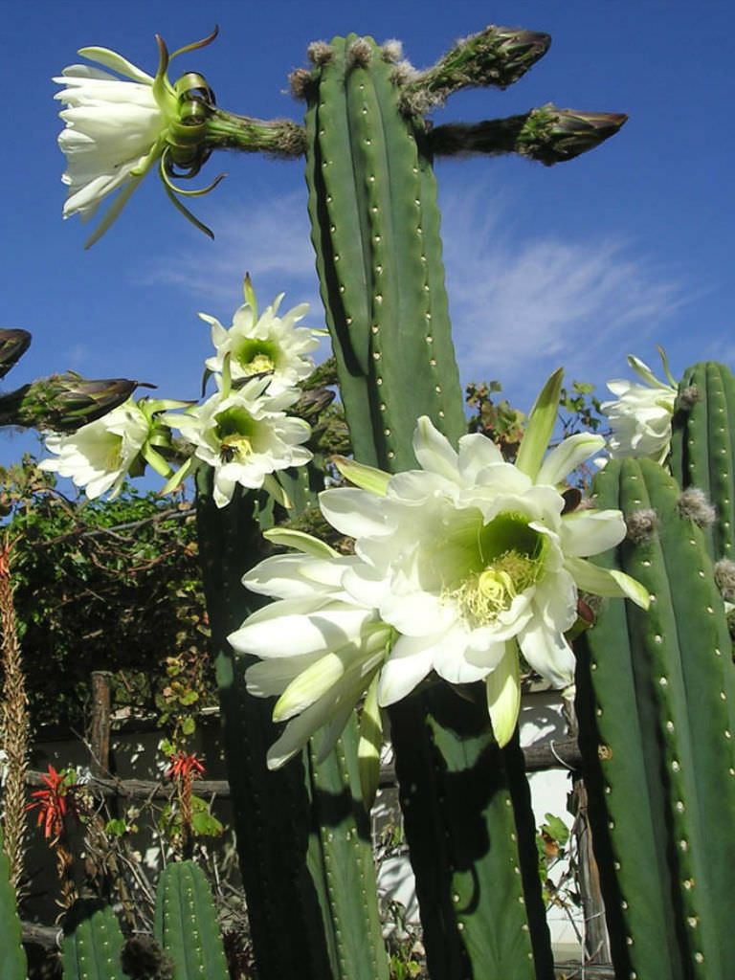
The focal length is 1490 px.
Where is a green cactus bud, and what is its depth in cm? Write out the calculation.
Location: (529, 134)
Edges: (427, 142), (623, 122)
Span in pixels = sqrt((623 - 427)^2 + (142 - 122)^2) = 197 px
True span: about 16.3 cm
Distance from the camera = focal length * true span / span in pixels = 1490 * 16.3 / 197 = 123.3 cm
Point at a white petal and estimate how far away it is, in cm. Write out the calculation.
Location: (300, 632)
Edges: (230, 642), (371, 617)
Span in pixels = sqrt((371 - 230)^2 + (642 - 617)^2) = 143 px
True span: about 9.4 cm
Distance from the camera = focal length * true span / span in pixels = 1490 * 9.4 / 143 = 97.9 cm
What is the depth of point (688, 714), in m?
1.050
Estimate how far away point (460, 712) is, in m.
1.095
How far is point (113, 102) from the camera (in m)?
1.255
